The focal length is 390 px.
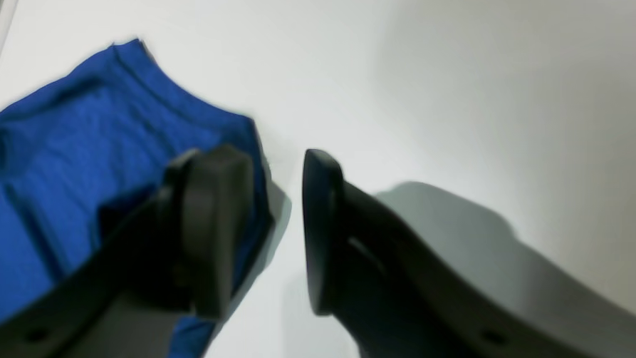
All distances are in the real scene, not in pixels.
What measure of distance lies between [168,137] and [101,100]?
3.62 inches

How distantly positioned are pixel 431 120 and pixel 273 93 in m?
0.086

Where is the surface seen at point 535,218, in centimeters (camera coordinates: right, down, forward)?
(7.0, 1.3, 13.2)

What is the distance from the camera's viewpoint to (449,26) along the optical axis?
0.162m

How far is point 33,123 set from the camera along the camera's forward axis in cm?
35.3

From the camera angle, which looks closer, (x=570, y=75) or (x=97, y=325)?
(x=97, y=325)

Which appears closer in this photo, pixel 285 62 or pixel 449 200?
pixel 449 200

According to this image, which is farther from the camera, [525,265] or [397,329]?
[525,265]

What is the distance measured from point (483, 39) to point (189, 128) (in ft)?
0.524

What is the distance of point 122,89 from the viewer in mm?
276

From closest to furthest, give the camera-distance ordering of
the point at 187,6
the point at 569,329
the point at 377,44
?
the point at 569,329
the point at 377,44
the point at 187,6

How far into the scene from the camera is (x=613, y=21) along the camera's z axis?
0.132 meters

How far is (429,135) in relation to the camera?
15.7 centimetres

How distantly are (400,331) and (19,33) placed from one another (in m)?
0.585

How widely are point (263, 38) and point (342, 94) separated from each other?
0.067 meters

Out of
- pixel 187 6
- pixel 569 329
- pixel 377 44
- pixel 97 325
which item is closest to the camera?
pixel 97 325

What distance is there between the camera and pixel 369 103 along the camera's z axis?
17.5 cm

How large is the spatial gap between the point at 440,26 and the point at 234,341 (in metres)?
0.168

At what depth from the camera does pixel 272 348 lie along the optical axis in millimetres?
175

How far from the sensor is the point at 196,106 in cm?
23.0

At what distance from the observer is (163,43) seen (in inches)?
10.83

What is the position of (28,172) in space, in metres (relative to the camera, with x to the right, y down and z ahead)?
(-0.278, -0.007, 0.351)

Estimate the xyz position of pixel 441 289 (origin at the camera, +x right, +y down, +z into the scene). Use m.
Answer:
(0.021, 0.019, 0.067)
